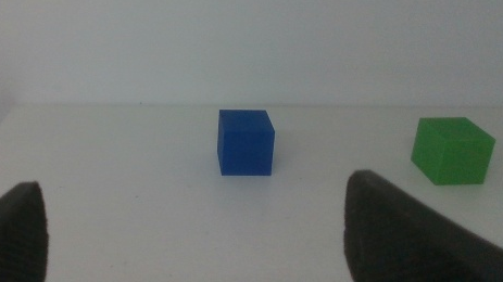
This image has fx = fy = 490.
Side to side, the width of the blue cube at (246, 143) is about 5.6 cm.
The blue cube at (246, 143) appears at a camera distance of 48.5 cm.
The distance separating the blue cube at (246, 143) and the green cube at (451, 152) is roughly 19.5 cm.
